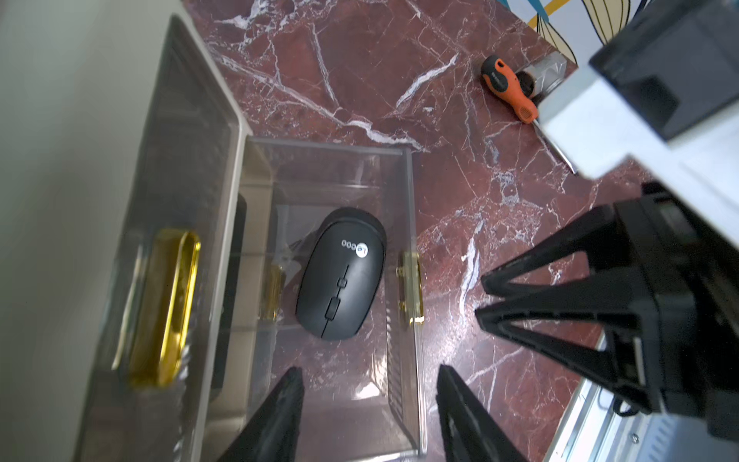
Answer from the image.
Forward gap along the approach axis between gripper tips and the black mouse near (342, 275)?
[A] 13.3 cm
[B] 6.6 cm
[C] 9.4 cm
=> C
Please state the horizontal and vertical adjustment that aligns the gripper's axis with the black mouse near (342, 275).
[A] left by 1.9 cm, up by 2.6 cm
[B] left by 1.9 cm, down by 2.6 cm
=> B
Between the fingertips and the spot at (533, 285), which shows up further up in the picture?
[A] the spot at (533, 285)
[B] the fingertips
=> A
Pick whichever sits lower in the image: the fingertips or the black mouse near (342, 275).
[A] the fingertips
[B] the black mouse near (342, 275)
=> A
